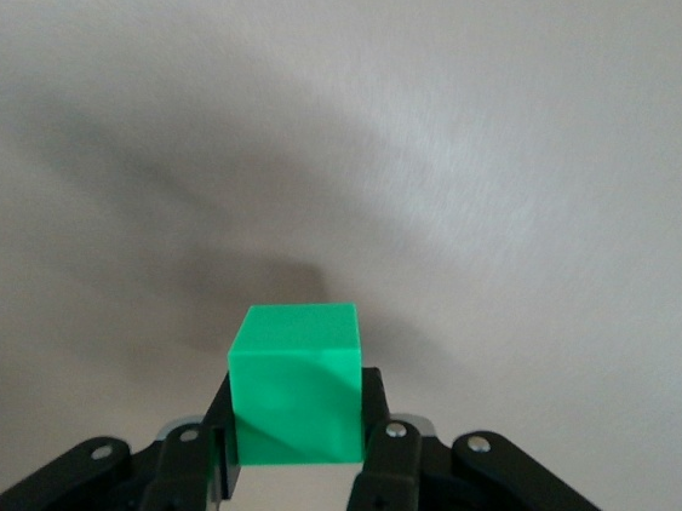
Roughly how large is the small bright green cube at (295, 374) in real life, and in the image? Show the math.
True size ≈ 4.6 cm
Opposite edges: (294, 306), (297, 463)
Size in pixels = √((297 − 294)² + (463 − 306)²) = 157 px
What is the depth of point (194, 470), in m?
0.098
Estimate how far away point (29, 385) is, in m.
0.195
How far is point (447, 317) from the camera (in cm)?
19.1
